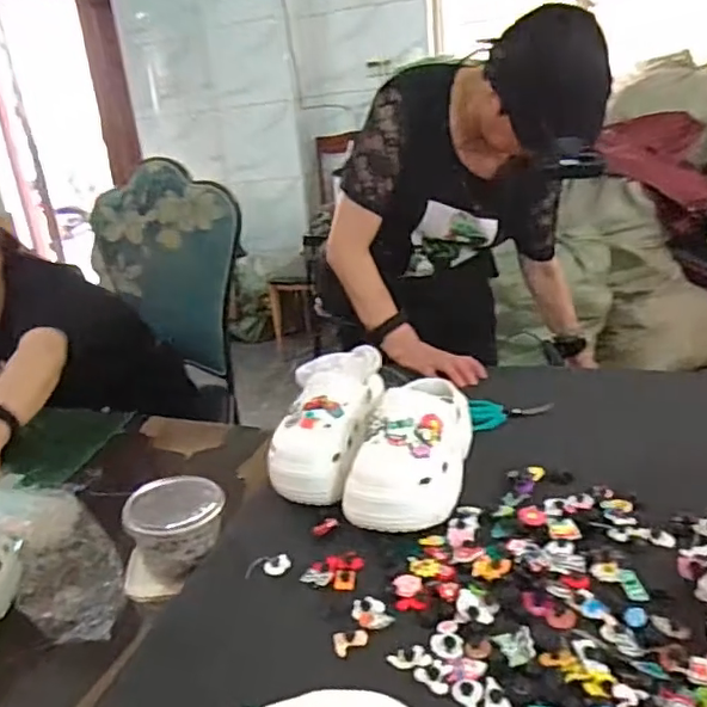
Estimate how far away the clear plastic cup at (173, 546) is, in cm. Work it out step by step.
Endpoints: (170, 476), (170, 597)
Real span ≈ 14.2 cm
Apparent span = 597 - 476 = 121 px
Focal length ≈ 670 px
Depth = focal length × real span / apparent span = 670 × 14.2 / 121 = 78.6 cm
